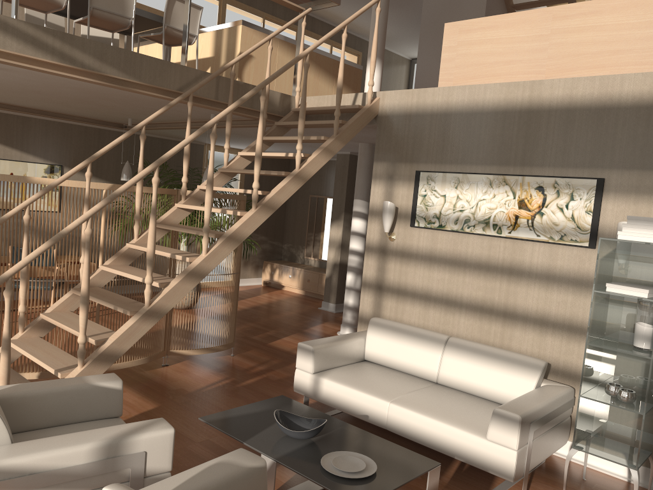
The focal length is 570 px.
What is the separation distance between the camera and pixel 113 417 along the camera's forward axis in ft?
10.2

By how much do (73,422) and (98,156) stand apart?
6.84 ft

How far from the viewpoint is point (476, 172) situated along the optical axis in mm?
4535

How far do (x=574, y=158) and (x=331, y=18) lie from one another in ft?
25.7

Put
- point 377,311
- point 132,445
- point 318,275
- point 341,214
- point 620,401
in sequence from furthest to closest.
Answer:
point 318,275 → point 341,214 → point 377,311 → point 620,401 → point 132,445

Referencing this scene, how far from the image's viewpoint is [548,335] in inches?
163

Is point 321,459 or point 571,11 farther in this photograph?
point 571,11

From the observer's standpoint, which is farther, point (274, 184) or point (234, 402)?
point (274, 184)

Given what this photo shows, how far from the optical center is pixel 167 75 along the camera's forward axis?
4.74 m

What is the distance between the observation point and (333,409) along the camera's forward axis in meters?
4.55

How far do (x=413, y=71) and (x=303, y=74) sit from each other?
21.4ft

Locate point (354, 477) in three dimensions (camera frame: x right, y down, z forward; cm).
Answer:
(14, 116, 283)

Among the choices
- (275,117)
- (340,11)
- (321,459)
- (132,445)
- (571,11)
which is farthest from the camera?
(340,11)

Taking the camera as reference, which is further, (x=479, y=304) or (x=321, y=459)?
(x=479, y=304)

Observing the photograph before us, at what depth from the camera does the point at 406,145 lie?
498cm

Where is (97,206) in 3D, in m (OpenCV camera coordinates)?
(-1.35, -0.23, 3.34)

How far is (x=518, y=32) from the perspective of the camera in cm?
451

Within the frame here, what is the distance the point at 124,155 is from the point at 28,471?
6.64 meters

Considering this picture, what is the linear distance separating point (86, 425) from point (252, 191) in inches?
84.1

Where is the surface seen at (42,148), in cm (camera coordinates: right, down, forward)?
(-370, -126, 737)

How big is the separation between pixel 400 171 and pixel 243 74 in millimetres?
2620

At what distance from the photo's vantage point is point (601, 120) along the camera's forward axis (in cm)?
391

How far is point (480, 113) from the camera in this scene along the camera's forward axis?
451 cm
